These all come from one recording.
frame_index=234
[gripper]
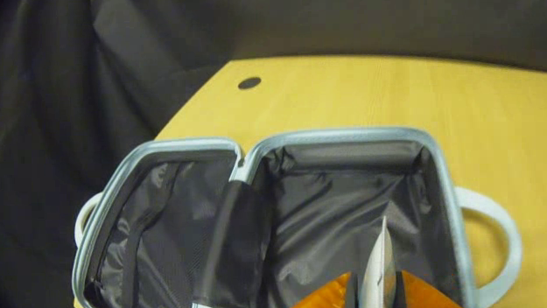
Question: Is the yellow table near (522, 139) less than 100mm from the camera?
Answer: no

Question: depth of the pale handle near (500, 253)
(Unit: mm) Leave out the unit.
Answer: 207

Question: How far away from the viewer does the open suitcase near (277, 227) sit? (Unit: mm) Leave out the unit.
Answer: 316

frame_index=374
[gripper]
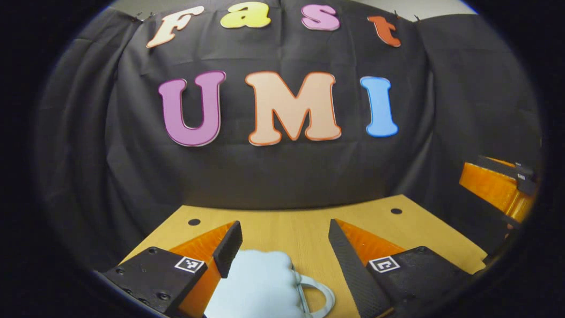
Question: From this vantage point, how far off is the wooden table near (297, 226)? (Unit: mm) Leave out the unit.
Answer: 574

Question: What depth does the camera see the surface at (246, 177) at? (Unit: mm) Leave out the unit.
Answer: 641

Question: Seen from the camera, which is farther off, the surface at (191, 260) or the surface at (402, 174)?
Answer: surface at (402, 174)

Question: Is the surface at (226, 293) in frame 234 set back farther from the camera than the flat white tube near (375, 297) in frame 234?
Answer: yes

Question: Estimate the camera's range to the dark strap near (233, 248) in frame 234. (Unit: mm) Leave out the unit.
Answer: 250

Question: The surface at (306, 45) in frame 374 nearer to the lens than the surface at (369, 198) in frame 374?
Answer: yes

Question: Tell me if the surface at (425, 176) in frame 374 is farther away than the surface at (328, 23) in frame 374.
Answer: yes

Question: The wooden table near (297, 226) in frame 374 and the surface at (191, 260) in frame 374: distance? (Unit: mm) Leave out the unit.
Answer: 559

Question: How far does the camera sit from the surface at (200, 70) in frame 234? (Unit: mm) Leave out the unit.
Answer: 764

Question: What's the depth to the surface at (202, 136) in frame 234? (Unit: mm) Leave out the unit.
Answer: 523

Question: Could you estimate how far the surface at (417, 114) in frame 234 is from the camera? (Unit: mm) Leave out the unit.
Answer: 414

